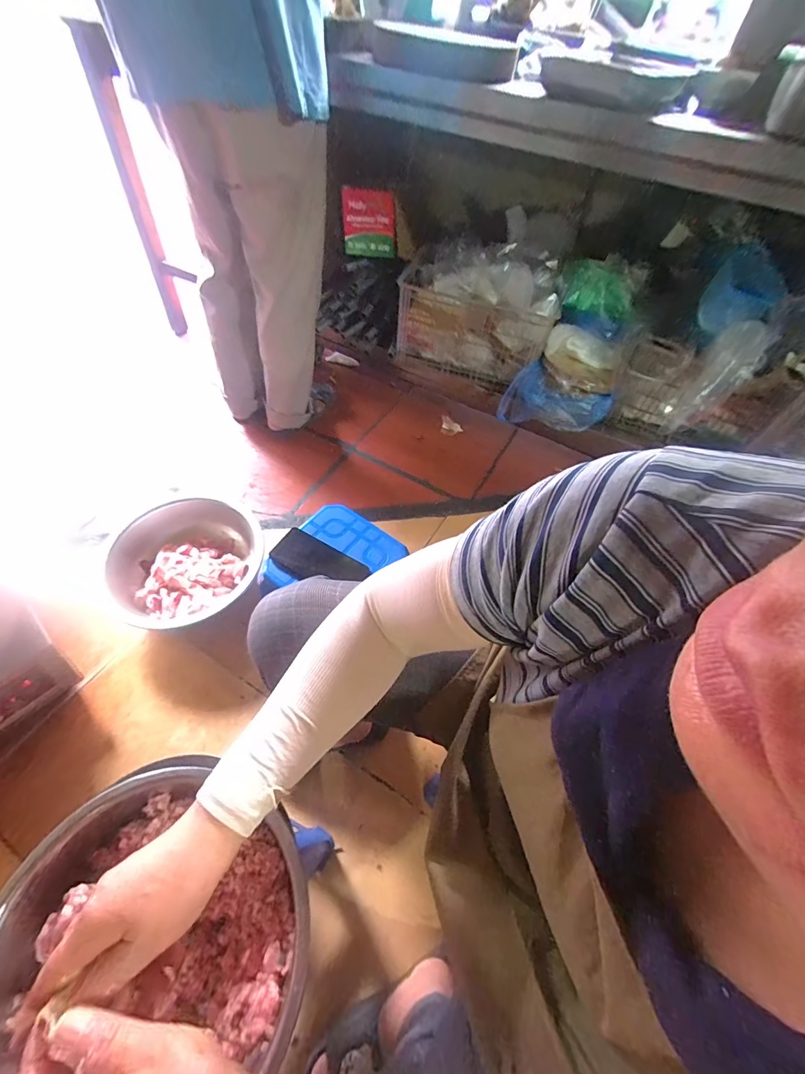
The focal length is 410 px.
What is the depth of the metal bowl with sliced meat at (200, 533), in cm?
94.7
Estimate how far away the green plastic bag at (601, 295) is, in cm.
111.9
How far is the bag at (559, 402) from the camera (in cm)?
113.5
